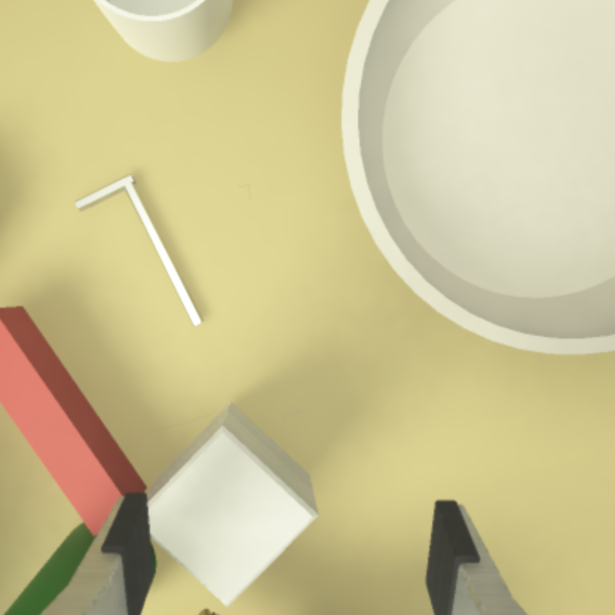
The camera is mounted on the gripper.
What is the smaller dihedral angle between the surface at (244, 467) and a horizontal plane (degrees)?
1

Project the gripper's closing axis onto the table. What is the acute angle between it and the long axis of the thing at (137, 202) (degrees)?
63

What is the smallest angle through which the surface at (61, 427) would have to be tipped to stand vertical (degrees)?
89

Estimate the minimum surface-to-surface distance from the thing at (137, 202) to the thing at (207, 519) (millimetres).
29

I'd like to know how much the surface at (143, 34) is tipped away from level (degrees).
87

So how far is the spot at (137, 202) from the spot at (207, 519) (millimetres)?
104

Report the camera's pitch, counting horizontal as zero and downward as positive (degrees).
86

